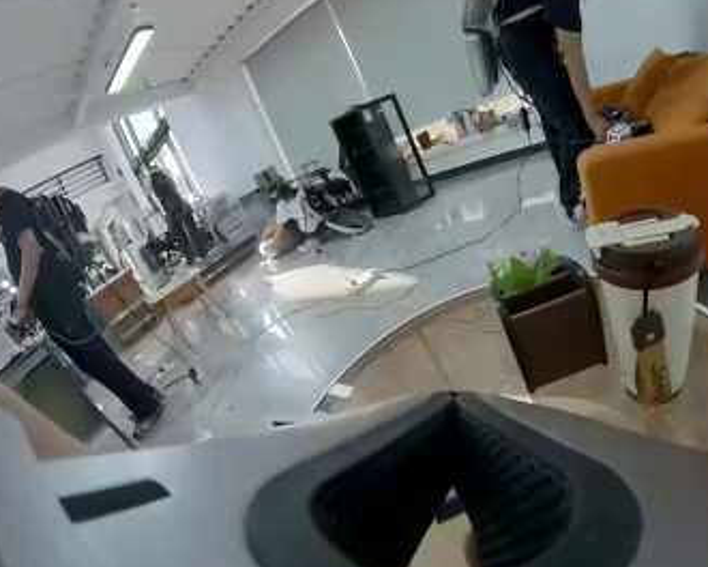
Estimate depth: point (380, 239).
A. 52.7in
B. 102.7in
B
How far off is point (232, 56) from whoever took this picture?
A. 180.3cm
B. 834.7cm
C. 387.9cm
C
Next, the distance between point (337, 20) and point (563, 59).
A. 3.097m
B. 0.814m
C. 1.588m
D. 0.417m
A
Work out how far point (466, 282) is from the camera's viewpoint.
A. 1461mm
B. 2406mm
A
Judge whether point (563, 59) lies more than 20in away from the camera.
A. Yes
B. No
A
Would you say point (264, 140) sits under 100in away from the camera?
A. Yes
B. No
B
